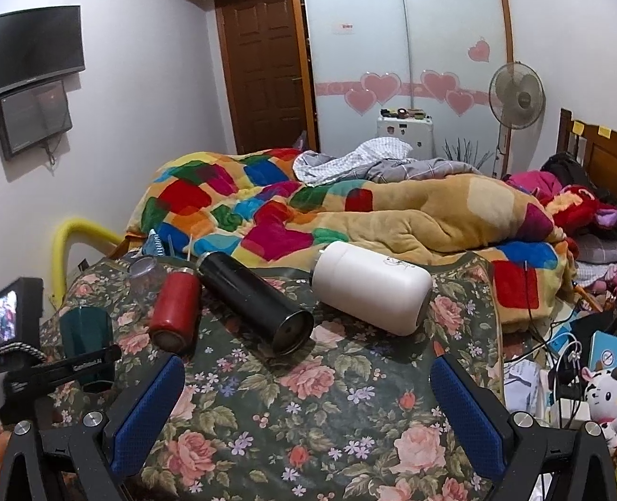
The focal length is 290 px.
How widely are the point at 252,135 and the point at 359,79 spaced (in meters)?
1.332

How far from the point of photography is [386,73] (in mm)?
1746

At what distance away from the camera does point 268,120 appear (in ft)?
8.715

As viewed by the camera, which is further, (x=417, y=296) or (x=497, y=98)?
(x=497, y=98)

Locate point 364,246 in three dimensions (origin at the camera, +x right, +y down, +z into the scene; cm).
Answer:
(12.9, -1.1, 67.3)

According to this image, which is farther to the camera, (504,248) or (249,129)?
(249,129)

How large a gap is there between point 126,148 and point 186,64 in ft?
3.572

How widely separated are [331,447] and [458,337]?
23.3 cm

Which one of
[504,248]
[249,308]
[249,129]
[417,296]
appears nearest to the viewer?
[417,296]

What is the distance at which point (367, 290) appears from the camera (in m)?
0.314

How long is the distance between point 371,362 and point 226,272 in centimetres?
21.8

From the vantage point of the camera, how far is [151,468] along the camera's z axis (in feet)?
0.695

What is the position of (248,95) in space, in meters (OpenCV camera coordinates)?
(-0.579, -1.531, 2.545)

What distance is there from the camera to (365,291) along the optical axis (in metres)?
0.316

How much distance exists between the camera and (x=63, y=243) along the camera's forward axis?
3.408 feet

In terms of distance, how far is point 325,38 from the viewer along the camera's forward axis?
5.534ft

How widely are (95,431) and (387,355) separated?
0.308 m

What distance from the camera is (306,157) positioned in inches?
43.29

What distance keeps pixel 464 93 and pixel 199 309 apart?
7.107 ft

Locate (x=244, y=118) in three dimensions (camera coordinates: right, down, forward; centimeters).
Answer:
(-63.4, -133.6, 269.1)

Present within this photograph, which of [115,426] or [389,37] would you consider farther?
[389,37]

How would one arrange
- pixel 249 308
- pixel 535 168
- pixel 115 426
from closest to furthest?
pixel 115 426 → pixel 249 308 → pixel 535 168

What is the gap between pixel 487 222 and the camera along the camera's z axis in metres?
0.579
